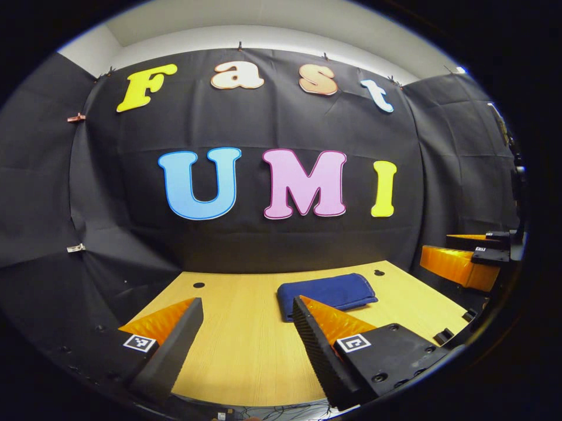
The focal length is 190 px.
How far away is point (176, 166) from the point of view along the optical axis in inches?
23.57

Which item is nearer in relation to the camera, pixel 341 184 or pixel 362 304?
pixel 362 304

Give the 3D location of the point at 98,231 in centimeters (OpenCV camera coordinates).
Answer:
(-74.3, 9.9, 49.3)

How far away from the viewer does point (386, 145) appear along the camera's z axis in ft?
2.559

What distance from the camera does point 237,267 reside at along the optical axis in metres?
0.776

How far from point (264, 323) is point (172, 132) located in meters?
0.829

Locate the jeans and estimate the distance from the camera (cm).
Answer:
[326,292], 57.9 cm

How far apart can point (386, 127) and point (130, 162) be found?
47.83 inches

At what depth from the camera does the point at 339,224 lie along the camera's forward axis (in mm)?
777

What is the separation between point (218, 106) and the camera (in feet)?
1.963

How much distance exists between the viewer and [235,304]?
1.841 ft

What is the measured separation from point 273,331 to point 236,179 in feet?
1.924

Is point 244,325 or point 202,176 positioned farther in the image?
point 202,176

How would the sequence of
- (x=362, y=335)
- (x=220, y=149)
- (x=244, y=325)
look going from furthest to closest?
(x=220, y=149) → (x=244, y=325) → (x=362, y=335)

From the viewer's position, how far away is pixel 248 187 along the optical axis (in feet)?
2.209

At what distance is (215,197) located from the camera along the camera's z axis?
0.651m

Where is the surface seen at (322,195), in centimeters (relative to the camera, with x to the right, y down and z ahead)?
(16.6, -6.9, 72.3)

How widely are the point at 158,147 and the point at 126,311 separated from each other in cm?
84.9
